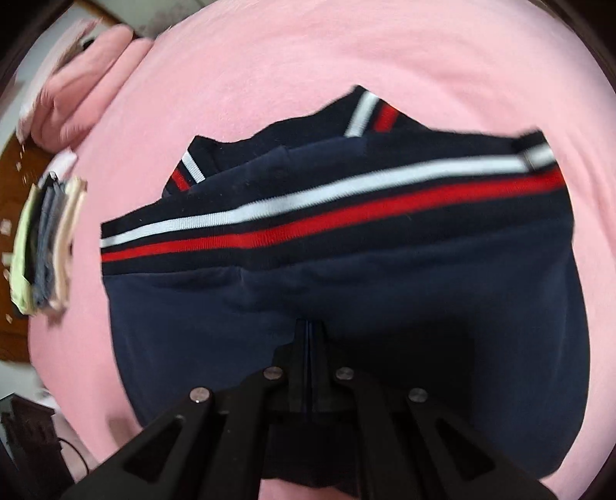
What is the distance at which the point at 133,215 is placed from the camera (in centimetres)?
14.2

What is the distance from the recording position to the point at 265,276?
120mm

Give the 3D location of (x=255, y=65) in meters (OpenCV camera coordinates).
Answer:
(-0.048, -0.183, 0.157)

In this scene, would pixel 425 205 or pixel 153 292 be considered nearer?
pixel 425 205

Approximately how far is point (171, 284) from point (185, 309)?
0.064 feet

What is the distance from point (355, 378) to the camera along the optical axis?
0.243ft

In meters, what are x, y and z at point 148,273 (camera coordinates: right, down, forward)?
(-0.114, 0.008, 0.141)

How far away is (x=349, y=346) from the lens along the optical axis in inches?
4.11

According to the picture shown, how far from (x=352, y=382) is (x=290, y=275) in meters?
0.062

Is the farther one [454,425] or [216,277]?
[216,277]

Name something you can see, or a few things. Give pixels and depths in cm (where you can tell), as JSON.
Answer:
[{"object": "rumpled pink blanket", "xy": [89, 85]}, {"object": "navy garment", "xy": [347, 292], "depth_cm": 10.9}, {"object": "pink bed sheet", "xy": [270, 58]}]

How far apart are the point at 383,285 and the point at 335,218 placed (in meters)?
0.038

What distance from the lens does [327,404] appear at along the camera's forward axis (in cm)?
6.7

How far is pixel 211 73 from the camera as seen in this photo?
0.603 feet

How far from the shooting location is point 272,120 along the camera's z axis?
130 millimetres

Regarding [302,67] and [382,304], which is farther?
[302,67]

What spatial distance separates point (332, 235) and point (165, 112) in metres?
0.264

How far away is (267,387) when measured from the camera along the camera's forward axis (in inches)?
2.89
